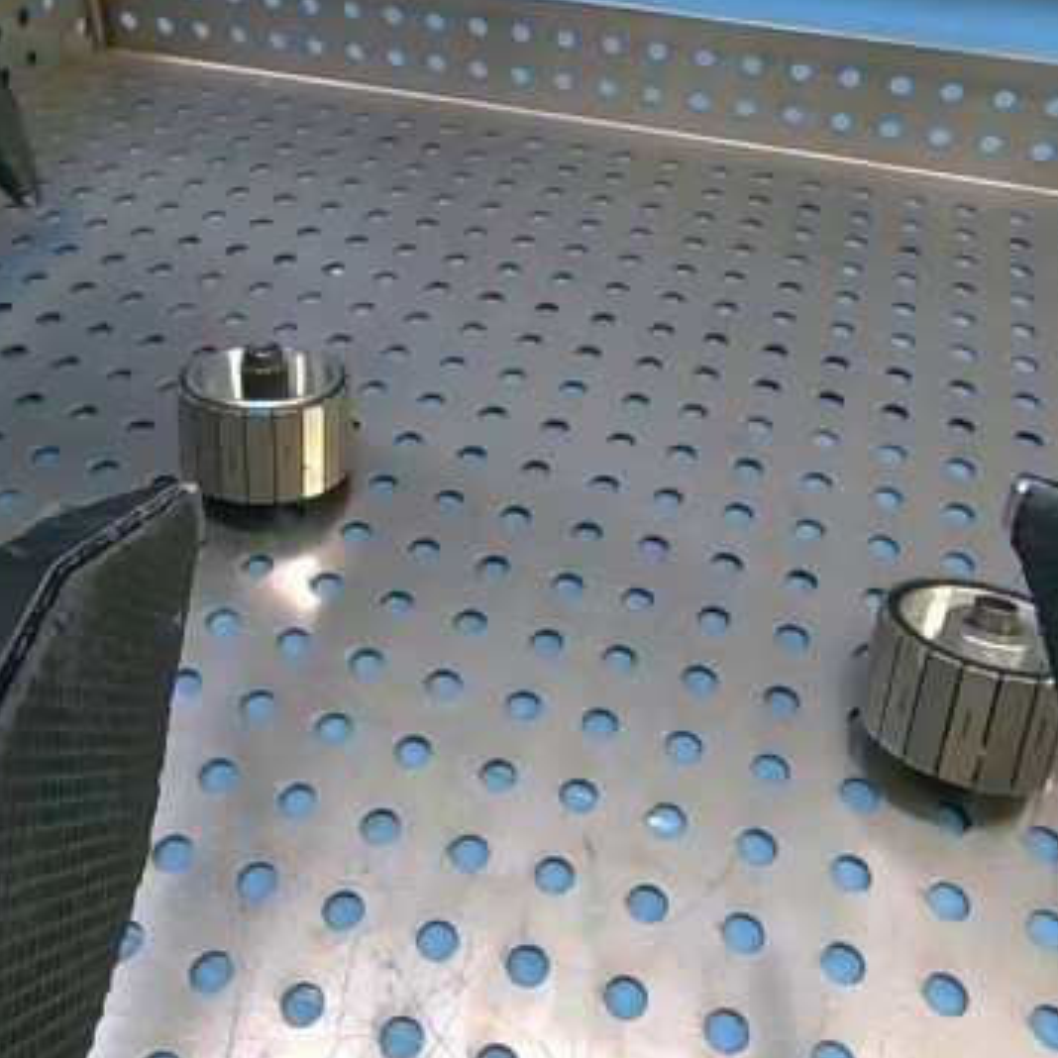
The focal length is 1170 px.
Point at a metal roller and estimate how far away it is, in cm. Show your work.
Position in the image: (958, 693)
Edges: (959, 784), (988, 587)
Size in pixels = √((988 - 959)² + (784 - 587)²) = 199 px
Physical size ≈ 3.3 cm
Distance = focal length × physical size / size in pixels = 1170 × 3.3 / 199 = 19.4 cm
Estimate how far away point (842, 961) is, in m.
0.176
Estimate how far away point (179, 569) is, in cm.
9.6
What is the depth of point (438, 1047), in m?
0.165
